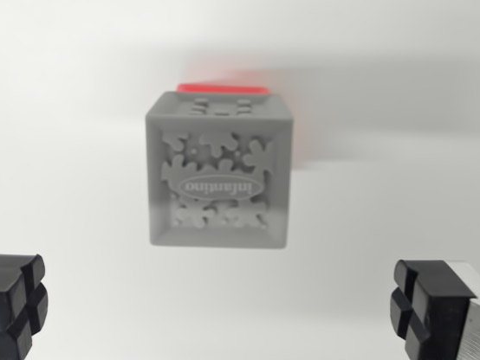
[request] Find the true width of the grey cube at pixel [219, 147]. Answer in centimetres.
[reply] 5 centimetres.
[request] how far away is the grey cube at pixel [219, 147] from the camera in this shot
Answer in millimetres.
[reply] 164 millimetres.
